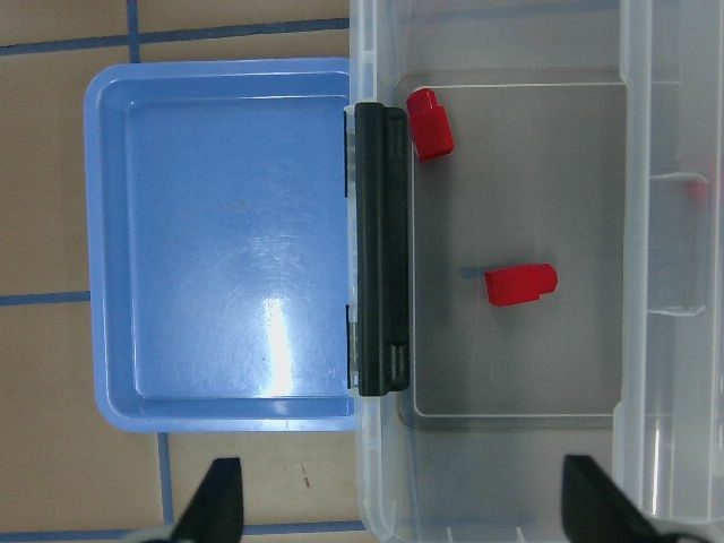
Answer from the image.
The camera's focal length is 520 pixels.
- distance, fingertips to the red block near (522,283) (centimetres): 33
